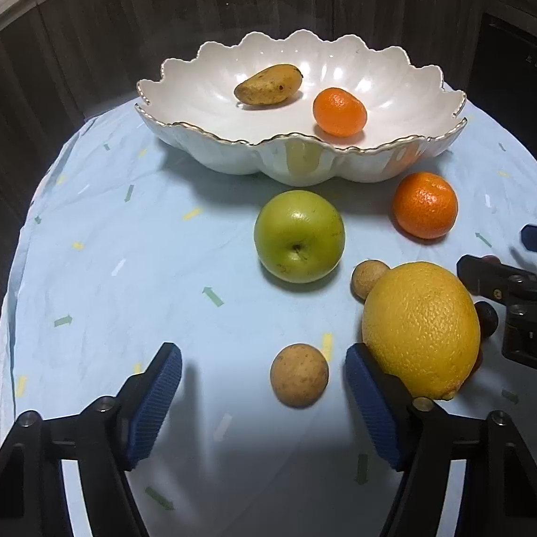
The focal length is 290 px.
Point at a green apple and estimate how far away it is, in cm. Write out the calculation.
Location: (299, 231)
Opposite edges: (299, 190), (299, 283)
Span in pixels = 283 - 190 = 93 px
Actual span ≈ 4.6 cm
Distance = focal length · actual span / span in pixels = 290 · 4.6 / 93 = 14.3 cm
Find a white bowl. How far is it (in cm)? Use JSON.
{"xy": [192, 108], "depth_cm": 24.3}
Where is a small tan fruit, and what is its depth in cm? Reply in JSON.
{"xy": [276, 83], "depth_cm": 23.6}
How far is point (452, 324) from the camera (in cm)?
8.8
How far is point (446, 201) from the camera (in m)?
0.147
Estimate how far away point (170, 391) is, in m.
0.101
